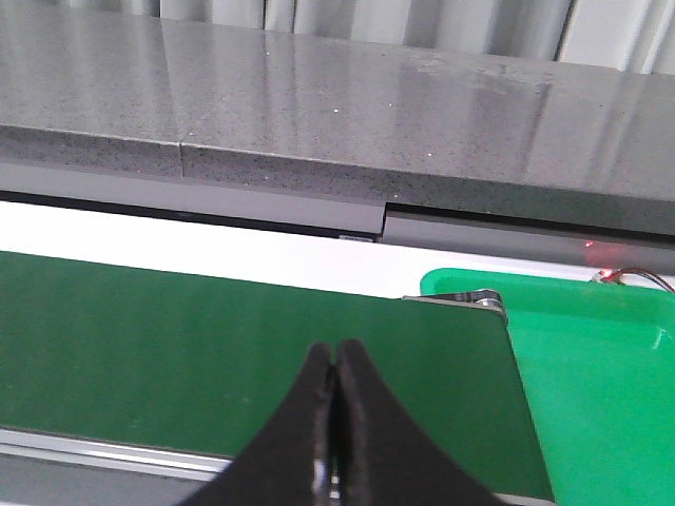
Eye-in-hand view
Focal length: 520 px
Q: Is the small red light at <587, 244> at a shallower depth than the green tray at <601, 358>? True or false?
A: False.
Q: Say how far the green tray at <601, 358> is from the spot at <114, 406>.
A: Best guess: 39.6 cm.
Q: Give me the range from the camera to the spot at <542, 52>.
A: Estimated at 106.7 cm.
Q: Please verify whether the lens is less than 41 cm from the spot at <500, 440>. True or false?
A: True.
